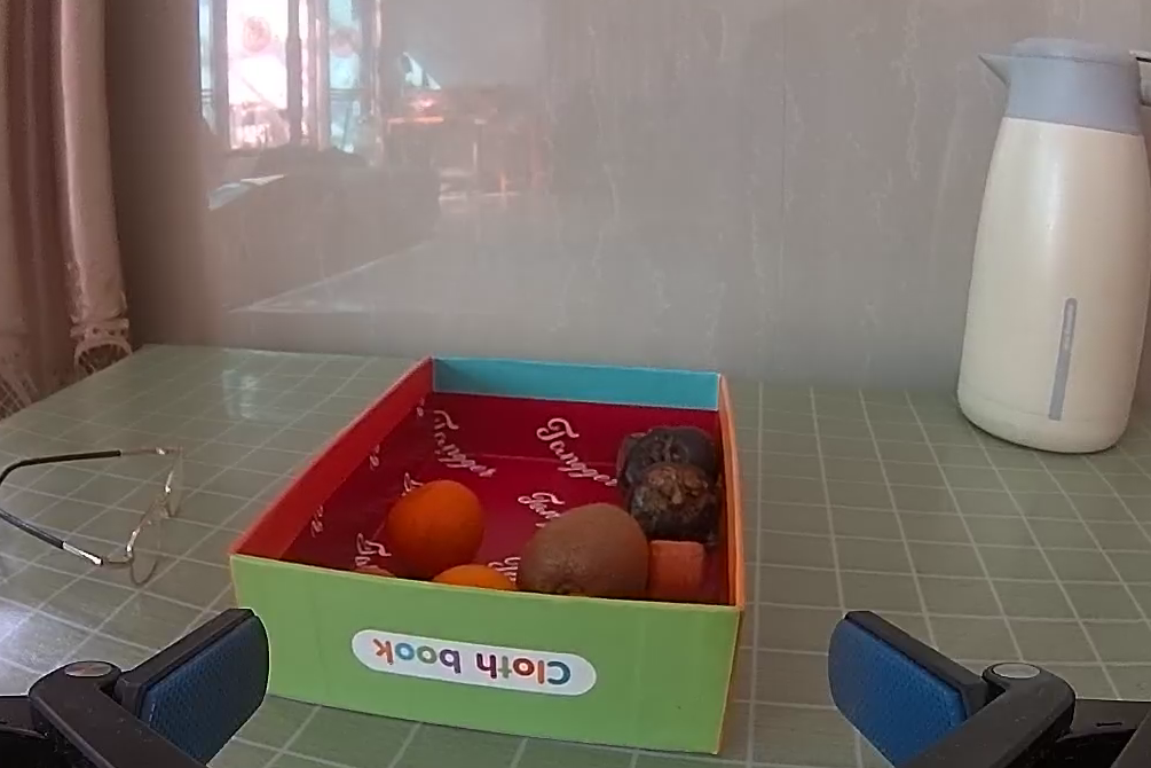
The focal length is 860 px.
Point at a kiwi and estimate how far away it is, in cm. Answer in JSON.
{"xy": [584, 549], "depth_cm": 30.0}
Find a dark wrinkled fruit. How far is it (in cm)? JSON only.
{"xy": [673, 486], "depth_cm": 37.2}
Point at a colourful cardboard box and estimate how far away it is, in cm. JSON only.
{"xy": [485, 669], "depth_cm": 25.3}
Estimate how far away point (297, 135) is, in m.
0.69
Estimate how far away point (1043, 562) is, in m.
0.36
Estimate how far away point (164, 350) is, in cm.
70.2
